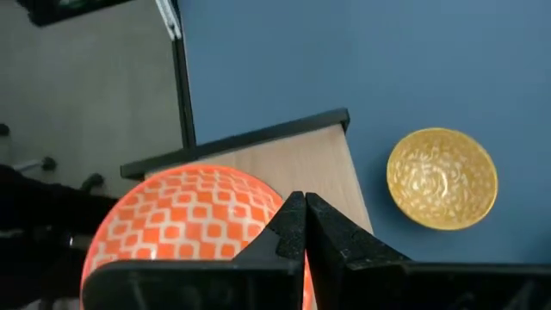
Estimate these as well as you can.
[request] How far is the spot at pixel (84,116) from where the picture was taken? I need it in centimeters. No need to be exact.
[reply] The spot at pixel (84,116) sits about 146 centimeters away.
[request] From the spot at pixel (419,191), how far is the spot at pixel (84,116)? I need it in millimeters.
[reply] They're about 1653 millimeters apart.
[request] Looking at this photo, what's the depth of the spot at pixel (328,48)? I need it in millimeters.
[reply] That's 463 millimeters.
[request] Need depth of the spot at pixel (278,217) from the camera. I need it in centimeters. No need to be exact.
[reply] It's about 8 centimeters away.
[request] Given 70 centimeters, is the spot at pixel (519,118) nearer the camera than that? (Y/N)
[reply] Y
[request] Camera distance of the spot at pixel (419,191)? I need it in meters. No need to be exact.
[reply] Approximately 0.37 meters.
